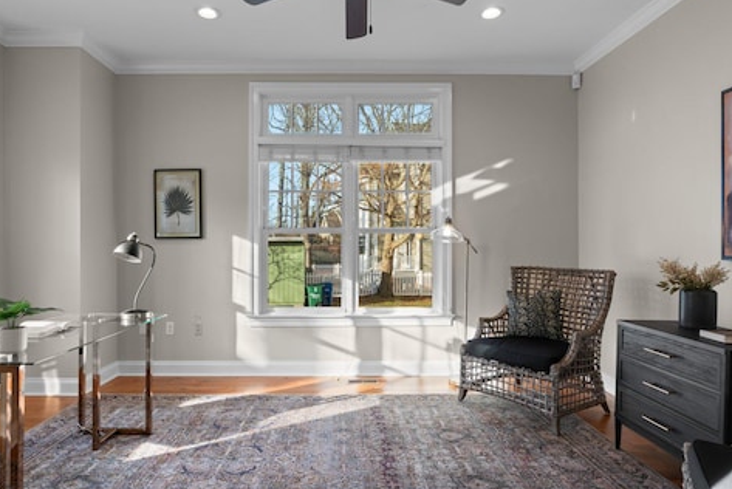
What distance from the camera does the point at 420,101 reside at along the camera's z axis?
491cm

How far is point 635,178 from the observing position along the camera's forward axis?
13.2 ft

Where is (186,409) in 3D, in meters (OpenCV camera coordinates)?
(-1.25, 1.14, 3.72)

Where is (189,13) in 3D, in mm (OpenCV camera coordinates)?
(-1220, -1598, 3664)

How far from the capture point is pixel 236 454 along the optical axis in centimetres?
297

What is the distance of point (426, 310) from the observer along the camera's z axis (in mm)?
4917

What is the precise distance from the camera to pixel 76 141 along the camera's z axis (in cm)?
400

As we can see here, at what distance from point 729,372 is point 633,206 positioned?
74.8 inches

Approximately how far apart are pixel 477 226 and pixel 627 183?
122 cm

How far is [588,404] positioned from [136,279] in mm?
3703

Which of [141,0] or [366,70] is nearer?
[141,0]

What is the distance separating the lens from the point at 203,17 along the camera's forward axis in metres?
3.73

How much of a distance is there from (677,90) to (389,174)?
2.24 m

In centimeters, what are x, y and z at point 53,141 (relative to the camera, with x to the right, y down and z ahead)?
(-239, -79, 400)

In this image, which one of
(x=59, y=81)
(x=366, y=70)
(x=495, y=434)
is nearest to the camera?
(x=495, y=434)

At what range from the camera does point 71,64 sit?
4.00 meters

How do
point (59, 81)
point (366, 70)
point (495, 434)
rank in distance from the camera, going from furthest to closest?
1. point (366, 70)
2. point (59, 81)
3. point (495, 434)

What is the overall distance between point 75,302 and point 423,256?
9.47 feet

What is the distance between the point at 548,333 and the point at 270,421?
6.59 feet

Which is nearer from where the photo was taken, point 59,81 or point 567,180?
point 59,81

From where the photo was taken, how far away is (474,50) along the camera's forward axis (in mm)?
4475

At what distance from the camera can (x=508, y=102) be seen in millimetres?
4851

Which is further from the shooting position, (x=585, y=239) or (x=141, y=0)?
(x=585, y=239)
